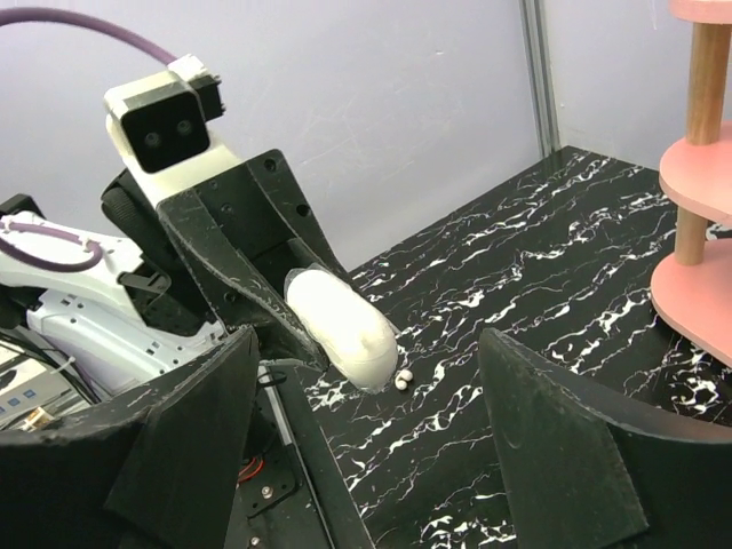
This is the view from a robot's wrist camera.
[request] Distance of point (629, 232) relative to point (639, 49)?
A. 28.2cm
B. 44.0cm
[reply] A. 28.2cm
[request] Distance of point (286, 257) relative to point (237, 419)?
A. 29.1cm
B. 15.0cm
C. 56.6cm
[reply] B. 15.0cm
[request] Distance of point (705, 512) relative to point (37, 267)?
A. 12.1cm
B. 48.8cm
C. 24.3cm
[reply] B. 48.8cm
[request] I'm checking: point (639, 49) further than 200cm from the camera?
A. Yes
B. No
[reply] B. No
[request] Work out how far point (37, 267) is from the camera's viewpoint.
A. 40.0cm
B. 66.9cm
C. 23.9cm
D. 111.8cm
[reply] A. 40.0cm
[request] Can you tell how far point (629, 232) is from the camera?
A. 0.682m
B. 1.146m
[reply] A. 0.682m
